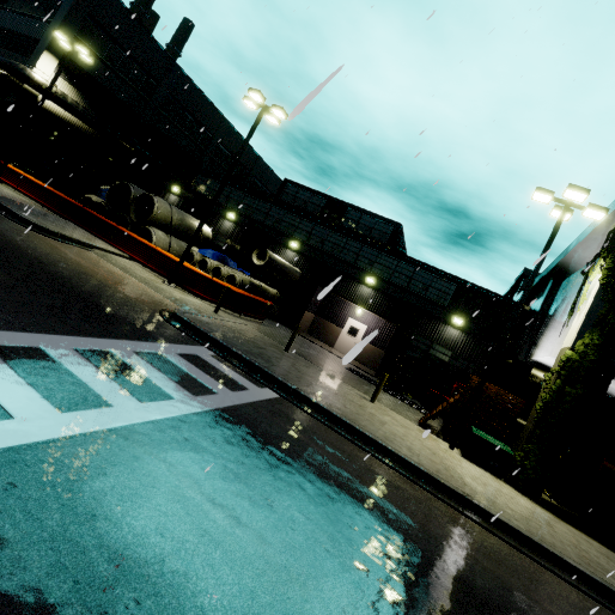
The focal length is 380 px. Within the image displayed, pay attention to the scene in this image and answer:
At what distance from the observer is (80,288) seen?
11153 mm

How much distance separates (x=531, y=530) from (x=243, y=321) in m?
14.0

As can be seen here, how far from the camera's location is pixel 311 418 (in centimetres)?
1015

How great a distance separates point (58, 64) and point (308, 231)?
2017cm

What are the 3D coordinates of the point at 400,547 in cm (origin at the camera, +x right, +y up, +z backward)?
(144, -365, -612)

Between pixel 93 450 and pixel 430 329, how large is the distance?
20866 millimetres

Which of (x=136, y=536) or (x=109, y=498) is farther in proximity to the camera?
(x=109, y=498)

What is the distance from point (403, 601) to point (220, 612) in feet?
8.31

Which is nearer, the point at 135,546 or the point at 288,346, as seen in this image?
the point at 135,546

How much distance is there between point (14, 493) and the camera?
12.3ft

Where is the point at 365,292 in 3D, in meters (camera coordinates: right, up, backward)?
(3.83, 1.06, -24.84)

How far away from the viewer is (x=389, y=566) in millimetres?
5497

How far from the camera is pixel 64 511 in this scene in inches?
150

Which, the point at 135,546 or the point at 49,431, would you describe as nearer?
the point at 135,546

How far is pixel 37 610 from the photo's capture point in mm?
2942

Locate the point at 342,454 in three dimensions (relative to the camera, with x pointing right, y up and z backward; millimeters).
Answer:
(808, -3216, -8768)

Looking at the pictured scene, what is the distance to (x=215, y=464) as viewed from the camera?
5826mm

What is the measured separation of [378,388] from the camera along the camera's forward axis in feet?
47.8

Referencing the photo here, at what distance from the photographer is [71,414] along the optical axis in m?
5.29

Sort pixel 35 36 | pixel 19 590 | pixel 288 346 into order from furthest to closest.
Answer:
pixel 35 36 → pixel 288 346 → pixel 19 590

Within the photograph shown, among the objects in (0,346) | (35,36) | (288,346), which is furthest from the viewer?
(35,36)

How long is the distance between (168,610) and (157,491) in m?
1.47

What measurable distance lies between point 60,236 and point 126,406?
45.3 feet
